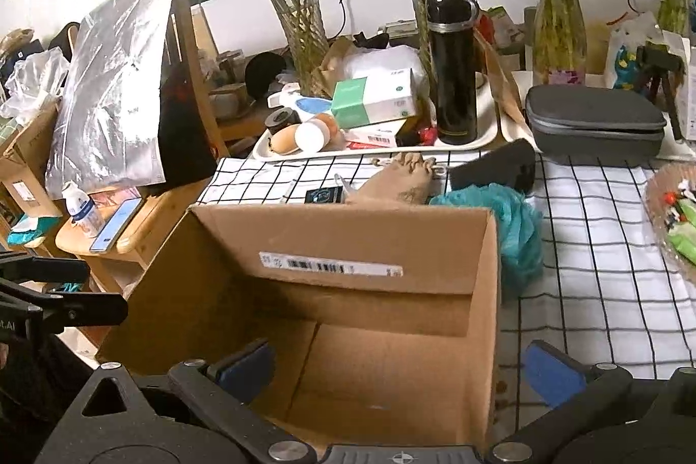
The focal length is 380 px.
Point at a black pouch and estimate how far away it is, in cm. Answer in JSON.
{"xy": [497, 172], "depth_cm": 47.4}
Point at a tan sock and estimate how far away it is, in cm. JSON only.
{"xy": [402, 184], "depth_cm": 50.4}
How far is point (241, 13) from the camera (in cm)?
110.6
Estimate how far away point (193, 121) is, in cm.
79.1
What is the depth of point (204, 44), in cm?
117.8
